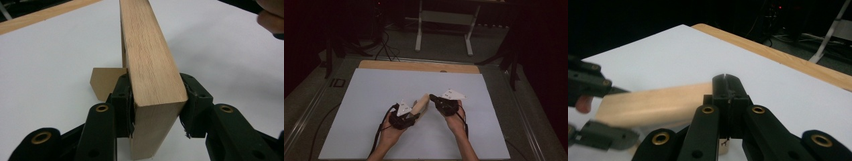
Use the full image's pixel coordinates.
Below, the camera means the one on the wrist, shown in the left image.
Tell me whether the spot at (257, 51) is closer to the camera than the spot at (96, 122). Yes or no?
no
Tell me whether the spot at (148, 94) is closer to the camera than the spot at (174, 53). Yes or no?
yes
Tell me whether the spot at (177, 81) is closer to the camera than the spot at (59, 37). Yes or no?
yes
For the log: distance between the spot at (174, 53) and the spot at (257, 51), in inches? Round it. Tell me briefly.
About 7 inches, straight-line.
